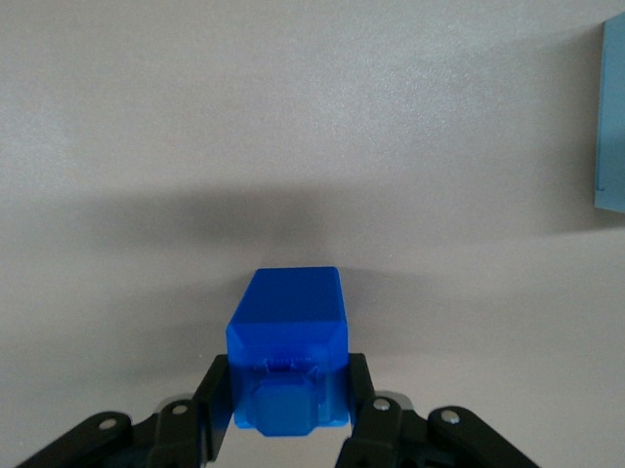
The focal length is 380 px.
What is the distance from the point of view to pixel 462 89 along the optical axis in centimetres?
18.4

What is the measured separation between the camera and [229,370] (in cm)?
13.8

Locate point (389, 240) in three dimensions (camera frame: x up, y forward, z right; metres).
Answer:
(-0.003, 0.199, 0.038)

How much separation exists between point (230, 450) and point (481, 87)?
0.247m

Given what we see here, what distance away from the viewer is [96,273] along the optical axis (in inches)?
7.96

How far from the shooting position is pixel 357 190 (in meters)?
0.193

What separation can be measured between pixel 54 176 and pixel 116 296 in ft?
0.230

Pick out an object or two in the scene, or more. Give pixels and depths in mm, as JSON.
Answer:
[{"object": "bright blue plastic block", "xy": [289, 340], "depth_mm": 141}]

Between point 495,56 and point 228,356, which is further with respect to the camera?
point 495,56

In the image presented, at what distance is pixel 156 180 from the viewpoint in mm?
192

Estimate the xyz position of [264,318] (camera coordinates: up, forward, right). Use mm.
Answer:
(-33, 149, -21)

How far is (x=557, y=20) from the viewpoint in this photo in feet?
0.582

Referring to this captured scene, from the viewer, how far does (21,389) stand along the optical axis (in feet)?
0.711

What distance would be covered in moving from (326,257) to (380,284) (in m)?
0.033

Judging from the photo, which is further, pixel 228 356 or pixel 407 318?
pixel 407 318

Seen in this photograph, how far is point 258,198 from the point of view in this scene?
19.4cm

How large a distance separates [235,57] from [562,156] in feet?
0.559

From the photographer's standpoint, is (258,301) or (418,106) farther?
(418,106)
